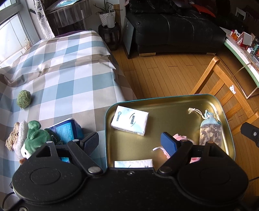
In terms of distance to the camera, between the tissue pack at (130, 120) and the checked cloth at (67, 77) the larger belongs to the checked cloth.
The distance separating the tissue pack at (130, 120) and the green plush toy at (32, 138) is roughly 19 cm.
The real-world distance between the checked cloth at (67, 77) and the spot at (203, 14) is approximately 184 cm.
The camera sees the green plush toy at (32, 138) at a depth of 14 cm.
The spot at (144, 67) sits 91 cm from the camera.
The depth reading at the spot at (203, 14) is 108 cm.
